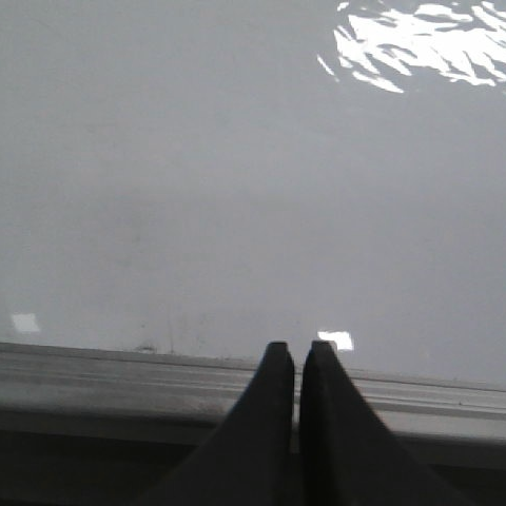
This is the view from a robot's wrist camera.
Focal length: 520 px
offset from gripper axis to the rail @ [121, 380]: left 5.6 centimeters, then down 3.1 centimeters
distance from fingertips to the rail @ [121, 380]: 7.8 centimeters
